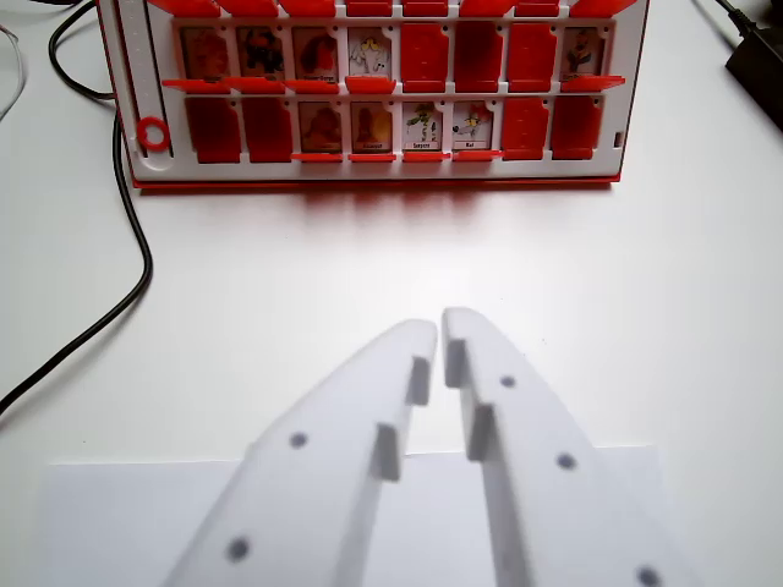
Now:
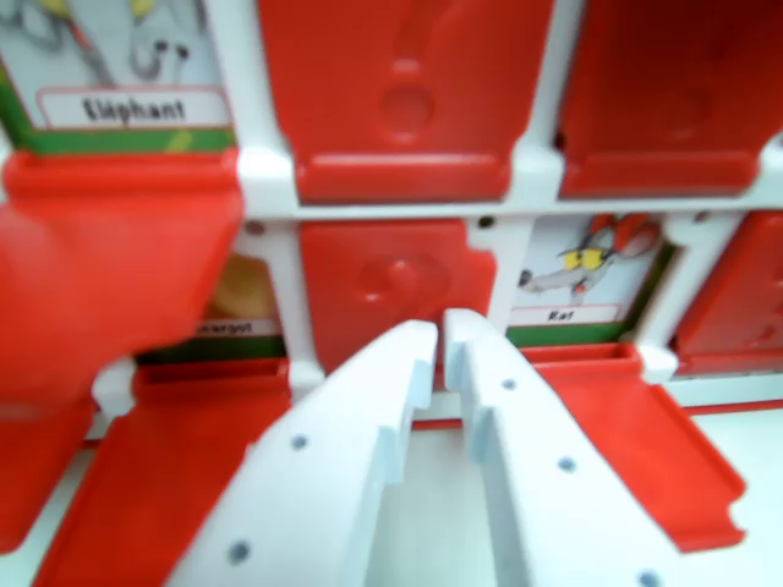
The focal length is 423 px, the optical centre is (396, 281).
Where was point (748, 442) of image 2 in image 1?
[541, 201]
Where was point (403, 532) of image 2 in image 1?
[420, 220]
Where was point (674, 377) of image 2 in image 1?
[499, 161]
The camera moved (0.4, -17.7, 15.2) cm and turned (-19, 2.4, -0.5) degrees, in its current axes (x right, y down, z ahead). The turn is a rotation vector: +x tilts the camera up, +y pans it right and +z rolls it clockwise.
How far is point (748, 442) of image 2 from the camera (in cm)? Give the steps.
Same point in image 1: (541, 201)
Lens distortion: small
Corrected for the turn = (541, 201) rotated by (19, -2.4, 0.5) degrees = (540, 44)
Disparity in y = 44 - 442 = -398 px
Pixels from centre = 44 - 281 = -237 px
Depth = (focal length * move down - pixels from centre * move ahead) / disparity = (423 * (-17.7) - (-237) * 15.2) / (-398) = (-7487.1 - (-3602.4)) / (-398) = -3884.7 / (-398) = 9.8 cm
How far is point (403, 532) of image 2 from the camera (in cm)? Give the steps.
Same point in image 1: (420, 220)
Lens distortion: small
Corrected for the turn = (420, 220) rotated by (19, -2.4, 0.5) degrees = (405, 64)
Disparity in y = 64 - 532 = -468 px
Pixels from centre = 64 - 281 = -217 px
Depth = (focal length * move down - pixels from centre * move ahead) / disparity = (423 * (-17.7) - (-217) * 15.2) / (-468) = (-7487.1 - (-3298.4)) / (-468) = -4188.7 / (-468) = 9.0 cm
